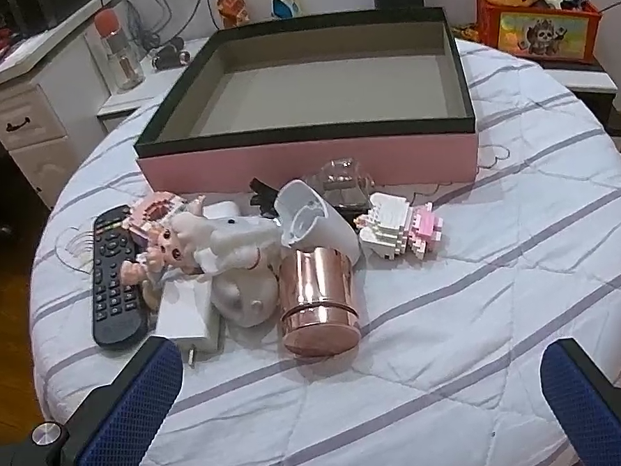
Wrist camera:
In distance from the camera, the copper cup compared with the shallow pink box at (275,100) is closer.
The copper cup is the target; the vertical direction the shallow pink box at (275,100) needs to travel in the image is down.
